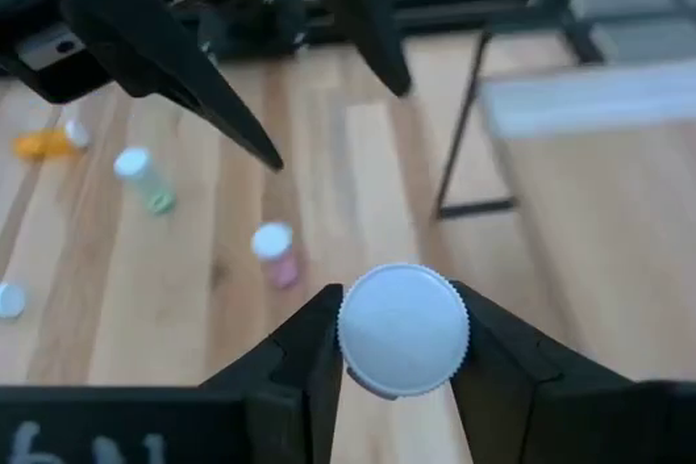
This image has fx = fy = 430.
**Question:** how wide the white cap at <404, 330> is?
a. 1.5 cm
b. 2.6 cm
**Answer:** b

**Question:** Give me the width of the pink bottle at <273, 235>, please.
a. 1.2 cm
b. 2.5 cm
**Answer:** b

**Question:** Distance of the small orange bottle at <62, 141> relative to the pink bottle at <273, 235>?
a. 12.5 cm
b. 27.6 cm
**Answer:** b

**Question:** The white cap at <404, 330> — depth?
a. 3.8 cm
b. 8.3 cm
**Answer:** b

